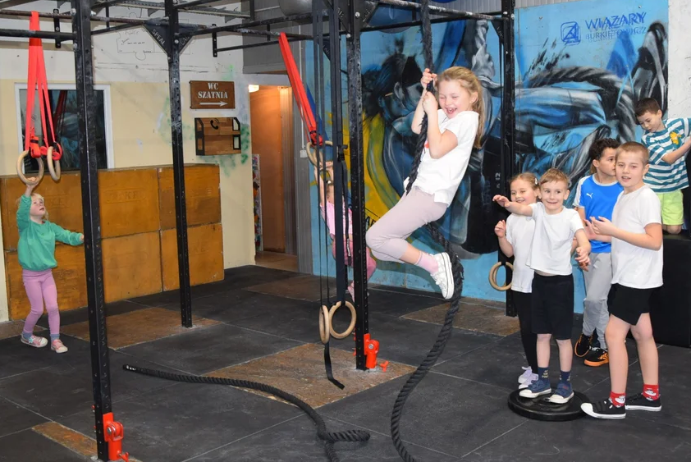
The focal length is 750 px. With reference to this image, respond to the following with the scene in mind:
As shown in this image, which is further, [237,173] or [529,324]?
[237,173]

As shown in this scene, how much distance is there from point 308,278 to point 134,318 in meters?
2.21

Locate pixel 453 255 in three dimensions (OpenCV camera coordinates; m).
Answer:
(0.50, 0.11, 3.49)

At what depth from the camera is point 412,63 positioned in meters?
7.25

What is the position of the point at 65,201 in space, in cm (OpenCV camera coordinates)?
(-257, -27, 688)

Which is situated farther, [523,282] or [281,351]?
[281,351]

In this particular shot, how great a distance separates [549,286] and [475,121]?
999 millimetres

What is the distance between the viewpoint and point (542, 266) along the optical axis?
3972 millimetres

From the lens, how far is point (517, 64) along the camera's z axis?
6.46 m

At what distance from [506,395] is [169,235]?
4416 millimetres

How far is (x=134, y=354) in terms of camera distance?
18.2 feet

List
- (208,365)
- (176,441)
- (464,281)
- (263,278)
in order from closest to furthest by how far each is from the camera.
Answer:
(176,441), (208,365), (464,281), (263,278)

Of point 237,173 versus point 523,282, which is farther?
point 237,173

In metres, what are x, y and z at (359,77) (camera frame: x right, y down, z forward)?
(0.09, -0.97, 4.68)

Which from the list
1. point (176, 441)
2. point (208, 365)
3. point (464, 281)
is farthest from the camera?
point (464, 281)

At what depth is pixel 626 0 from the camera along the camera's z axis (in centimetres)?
569

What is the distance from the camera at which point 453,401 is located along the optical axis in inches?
173

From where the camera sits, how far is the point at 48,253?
561 centimetres

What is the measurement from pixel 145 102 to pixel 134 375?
3741mm

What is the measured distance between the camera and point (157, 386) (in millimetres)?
4833

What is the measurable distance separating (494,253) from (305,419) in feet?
10.6

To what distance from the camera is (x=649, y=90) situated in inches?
223

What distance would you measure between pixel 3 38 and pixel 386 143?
371 cm
